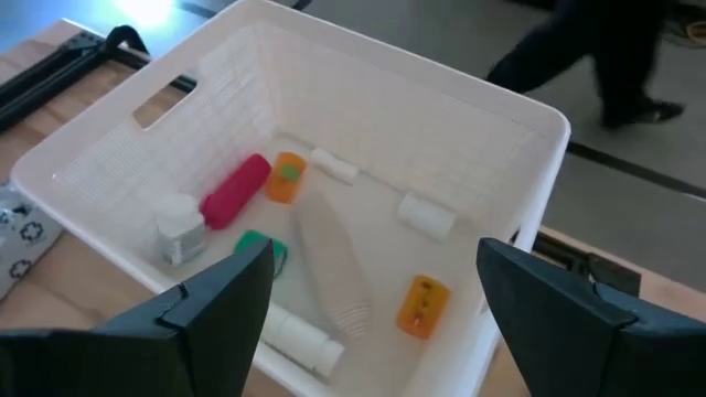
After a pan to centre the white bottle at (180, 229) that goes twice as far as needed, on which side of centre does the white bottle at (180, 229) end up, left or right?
right
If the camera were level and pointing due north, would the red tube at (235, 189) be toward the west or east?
west
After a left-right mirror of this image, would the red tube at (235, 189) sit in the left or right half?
right
